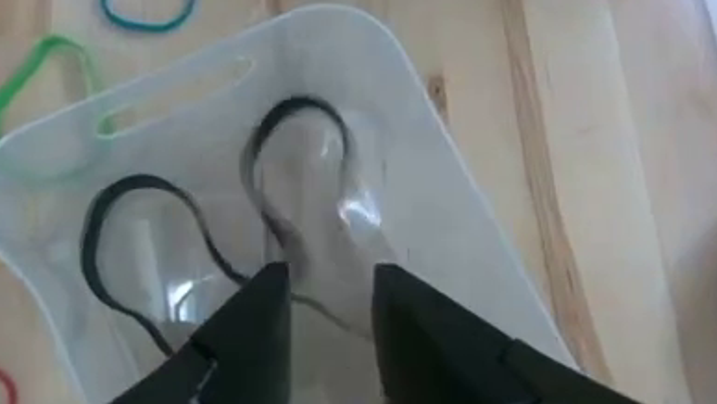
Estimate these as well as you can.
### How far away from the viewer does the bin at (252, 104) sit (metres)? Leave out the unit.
0.262

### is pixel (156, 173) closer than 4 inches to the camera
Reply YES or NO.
NO

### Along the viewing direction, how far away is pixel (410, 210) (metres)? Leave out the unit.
0.267

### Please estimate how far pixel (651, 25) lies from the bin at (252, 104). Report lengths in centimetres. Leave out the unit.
19.7

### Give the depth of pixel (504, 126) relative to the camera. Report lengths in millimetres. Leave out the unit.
283

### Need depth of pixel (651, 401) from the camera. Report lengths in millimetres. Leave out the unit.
271

